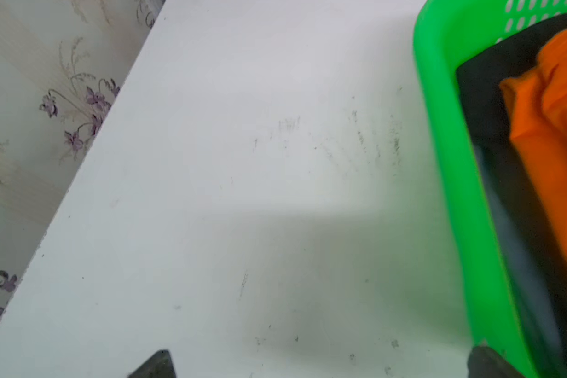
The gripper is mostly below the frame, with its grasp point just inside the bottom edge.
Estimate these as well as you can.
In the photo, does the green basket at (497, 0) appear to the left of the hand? no
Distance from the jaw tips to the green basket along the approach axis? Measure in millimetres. Roughly 158 mm.
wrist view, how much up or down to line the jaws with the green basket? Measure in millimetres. Estimate: 98 mm up.
